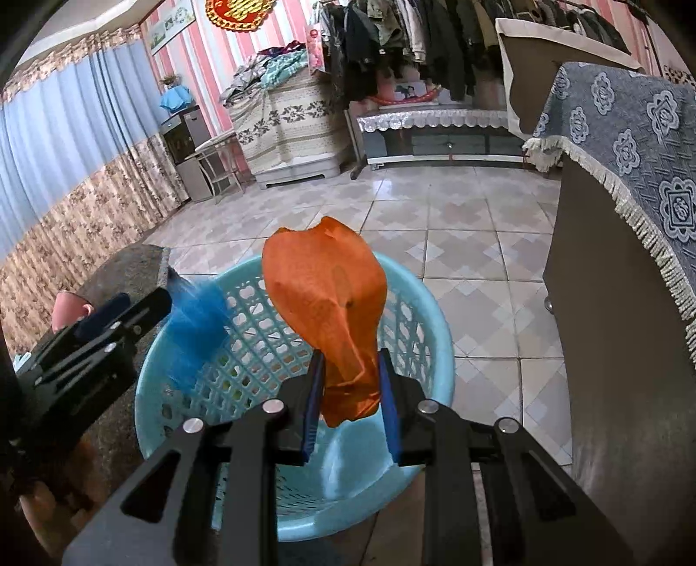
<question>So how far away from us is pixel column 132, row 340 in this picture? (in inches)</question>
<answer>4in.</answer>
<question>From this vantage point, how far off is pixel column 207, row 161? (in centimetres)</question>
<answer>217cm.</answer>
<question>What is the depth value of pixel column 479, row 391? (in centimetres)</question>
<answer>57cm.</answer>
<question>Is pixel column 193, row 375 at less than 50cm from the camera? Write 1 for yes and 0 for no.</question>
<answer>1</answer>
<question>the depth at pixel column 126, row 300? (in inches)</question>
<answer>6in.</answer>
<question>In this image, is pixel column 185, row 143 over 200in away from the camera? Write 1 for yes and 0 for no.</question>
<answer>0</answer>
